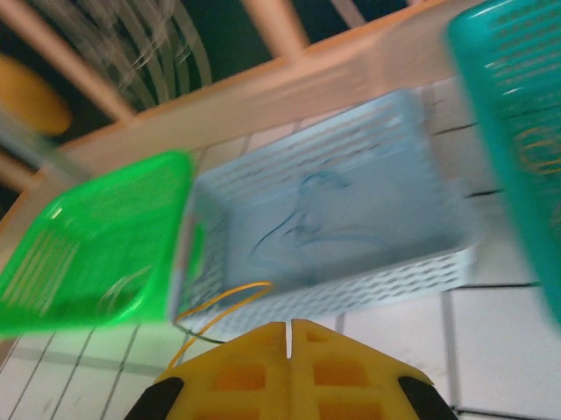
Which of the spot at <185, 303> or the spot at <172, 132> is the shorter distance from the camera? Reply in plain English.

Out of the spot at <185, 303> and the spot at <172, 132>, closest to the camera is the spot at <185, 303>.

Can you estimate how far the spot at <375, 39> is from the spot at <432, 89>? Reply in plain English.

Measured in 3D, the distance from the spot at <432, 89> to the spot at <375, 39> is 4.1in.

What depth would a depth sensor at the camera report for the spot at <100, 135>? Reply in plain English.

The distance between the lens and the spot at <100, 135> is 27.3in.

camera to the spot at <432, 89> distance pls
Reply in plain English.

The z-distance from the camera to the spot at <432, 89> is 18.3in.

The spot at <56, 108> or the spot at <304, 285>, farther from camera? Reply in plain English.

Between the spot at <304, 285> and the spot at <56, 108>, the one that lies farther from the camera is the spot at <56, 108>.

The spot at <375, 39> is how far from the camera? Reply in plain English.

The distance from the camera to the spot at <375, 39> is 17.2in.

